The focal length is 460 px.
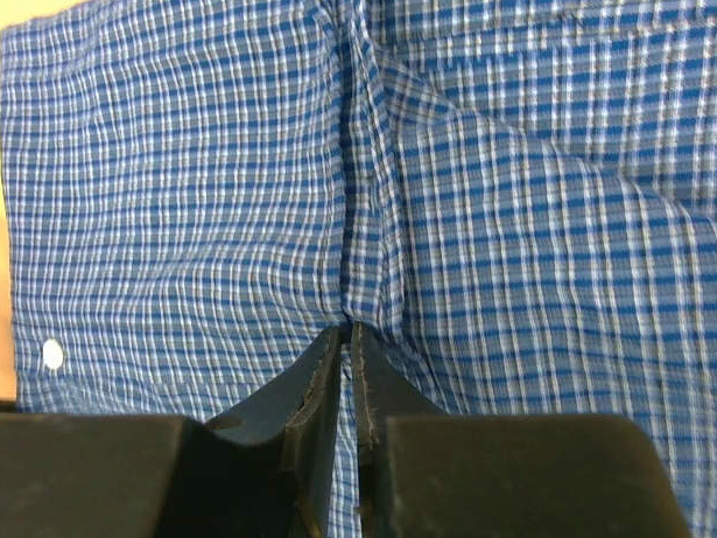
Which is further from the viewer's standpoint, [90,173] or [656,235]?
[90,173]

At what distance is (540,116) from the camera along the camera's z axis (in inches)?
5.62

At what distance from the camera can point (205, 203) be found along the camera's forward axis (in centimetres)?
18.8

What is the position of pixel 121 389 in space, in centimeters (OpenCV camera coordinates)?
(-10.9, 5.5, 21.0)

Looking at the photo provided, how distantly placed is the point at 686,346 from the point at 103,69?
23.7 centimetres

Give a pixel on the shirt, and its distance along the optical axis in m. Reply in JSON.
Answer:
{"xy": [349, 315], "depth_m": 0.164}

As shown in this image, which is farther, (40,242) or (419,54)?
(40,242)

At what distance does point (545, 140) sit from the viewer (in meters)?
0.14

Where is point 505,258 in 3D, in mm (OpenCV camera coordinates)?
(47, -3, 147)

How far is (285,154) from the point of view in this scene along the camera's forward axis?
171mm

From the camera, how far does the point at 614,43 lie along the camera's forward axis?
0.14 meters

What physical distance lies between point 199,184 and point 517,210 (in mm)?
123

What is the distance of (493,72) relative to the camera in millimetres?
146

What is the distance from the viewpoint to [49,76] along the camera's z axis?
0.22 m

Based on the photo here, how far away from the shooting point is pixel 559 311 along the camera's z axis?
0.470 ft

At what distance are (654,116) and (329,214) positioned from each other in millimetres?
105

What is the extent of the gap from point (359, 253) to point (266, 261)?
36mm
